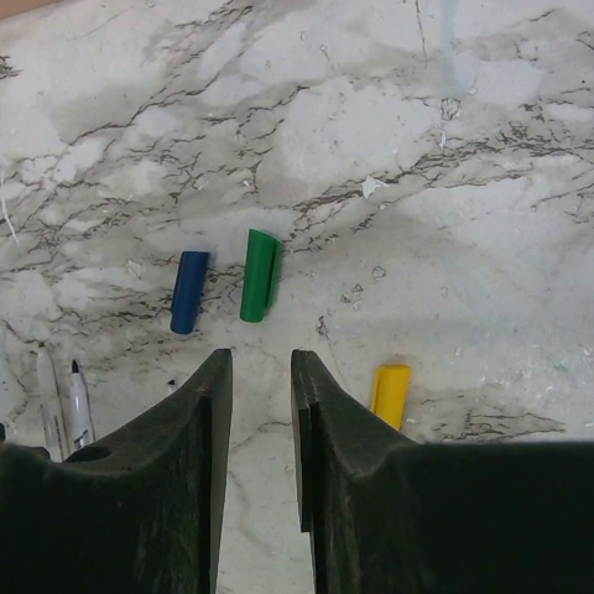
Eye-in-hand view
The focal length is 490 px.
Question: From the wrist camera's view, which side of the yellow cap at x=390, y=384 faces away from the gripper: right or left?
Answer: Right.

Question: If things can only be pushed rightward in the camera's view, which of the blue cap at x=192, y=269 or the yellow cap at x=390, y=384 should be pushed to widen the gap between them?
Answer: The yellow cap.

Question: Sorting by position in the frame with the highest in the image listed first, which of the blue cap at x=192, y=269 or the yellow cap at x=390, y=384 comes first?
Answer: The blue cap.

